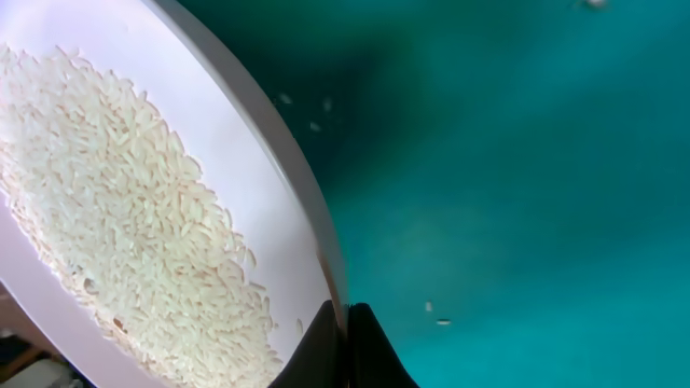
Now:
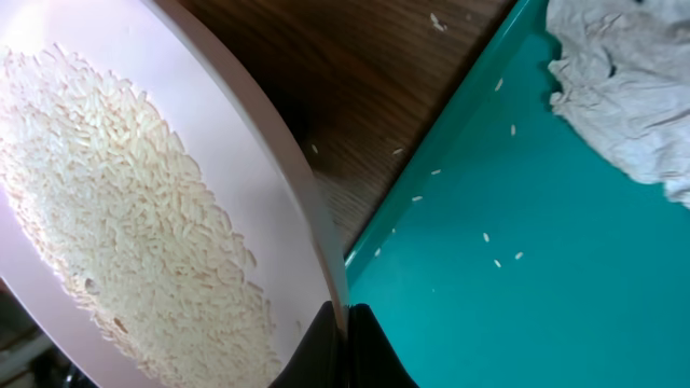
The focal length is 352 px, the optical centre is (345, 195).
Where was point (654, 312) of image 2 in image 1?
[528, 106]
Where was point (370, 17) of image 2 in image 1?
out of view
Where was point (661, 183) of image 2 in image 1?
out of view
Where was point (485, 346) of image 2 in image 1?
[370, 245]
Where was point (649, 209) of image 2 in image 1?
out of view
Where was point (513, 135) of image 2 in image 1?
out of view
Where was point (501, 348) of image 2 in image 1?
[387, 240]
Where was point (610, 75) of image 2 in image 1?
out of view
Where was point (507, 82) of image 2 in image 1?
out of view
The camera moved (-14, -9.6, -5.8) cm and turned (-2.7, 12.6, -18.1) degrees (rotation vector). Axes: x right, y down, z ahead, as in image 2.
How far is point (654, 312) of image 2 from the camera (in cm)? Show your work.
Match in image 1: (528, 106)
Lens distortion: small
Corrected for the turn = (528, 106) rotated by (2.7, -12.6, 18.1) degrees = (460, 142)
Parallax in x = 460 − 654 = -194 px
Pixels from centre = 460 − 345 = 115 px
Depth = (focal length × move right − pixels from centre × move ahead) ÷ parallax = (352 × (-14) − 115 × (-5.8)) ÷ (-194) = (-4928 − (-667)) ÷ (-194) = -4261 ÷ (-194) = 22.0 cm
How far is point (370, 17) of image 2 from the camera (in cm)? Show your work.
Match in image 1: out of view, so can't triangulate
Depth ≈ 20.4 cm
